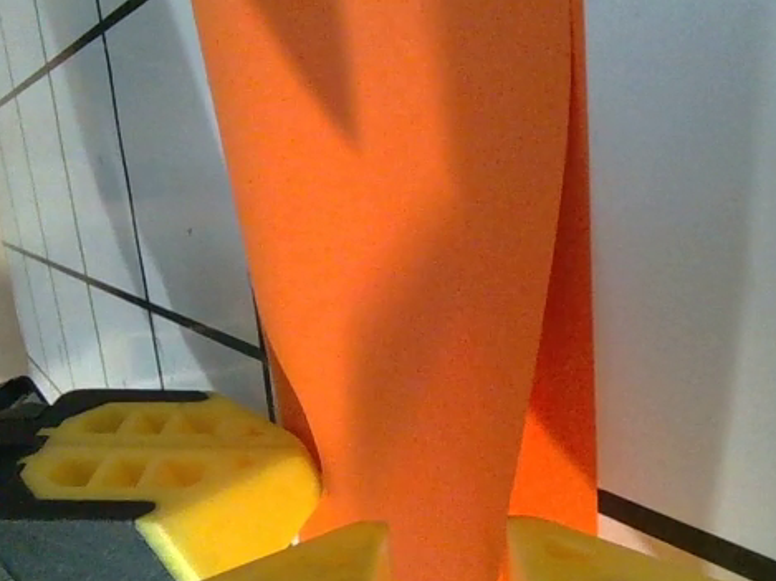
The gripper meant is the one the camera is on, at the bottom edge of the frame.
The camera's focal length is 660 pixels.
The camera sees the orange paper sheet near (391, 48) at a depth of 10.5 cm.
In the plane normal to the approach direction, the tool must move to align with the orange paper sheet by 0.8 cm to the left and 6.3 cm up.
